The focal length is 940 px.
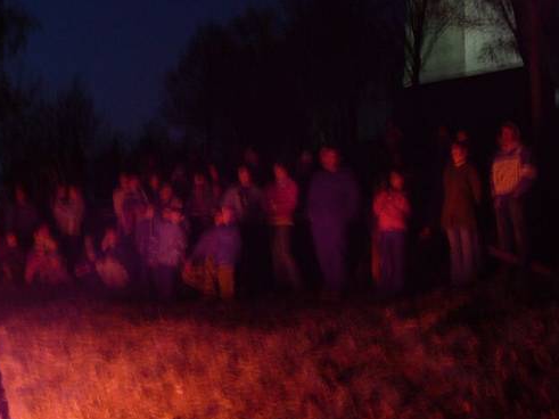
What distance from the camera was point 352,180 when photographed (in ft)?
39.1

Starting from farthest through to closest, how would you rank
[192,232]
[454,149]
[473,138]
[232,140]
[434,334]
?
[232,140], [473,138], [192,232], [454,149], [434,334]

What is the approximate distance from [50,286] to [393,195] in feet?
20.6

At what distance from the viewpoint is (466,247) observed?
436 inches

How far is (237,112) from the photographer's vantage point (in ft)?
105

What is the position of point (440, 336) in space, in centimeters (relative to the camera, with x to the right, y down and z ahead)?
(153, 121, 912)

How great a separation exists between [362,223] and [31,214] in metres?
6.26

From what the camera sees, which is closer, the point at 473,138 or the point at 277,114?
the point at 473,138

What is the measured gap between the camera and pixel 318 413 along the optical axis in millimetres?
8428

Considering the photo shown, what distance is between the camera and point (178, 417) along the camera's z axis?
920cm

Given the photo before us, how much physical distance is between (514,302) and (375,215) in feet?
8.28

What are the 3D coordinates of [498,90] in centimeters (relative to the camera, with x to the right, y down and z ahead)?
(580, -317, 2554)

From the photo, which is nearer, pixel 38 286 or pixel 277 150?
pixel 38 286

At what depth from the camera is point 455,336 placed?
900 centimetres

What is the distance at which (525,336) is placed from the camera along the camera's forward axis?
861 centimetres

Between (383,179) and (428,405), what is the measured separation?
4.52 m

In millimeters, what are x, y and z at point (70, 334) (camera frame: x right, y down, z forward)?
(-2626, 1564, 11700)

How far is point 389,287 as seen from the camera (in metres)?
11.3

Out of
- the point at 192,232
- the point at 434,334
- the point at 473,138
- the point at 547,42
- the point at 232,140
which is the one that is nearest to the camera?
the point at 434,334

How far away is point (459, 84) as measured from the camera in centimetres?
2682

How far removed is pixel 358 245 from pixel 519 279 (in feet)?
13.0

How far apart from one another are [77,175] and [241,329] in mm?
17141
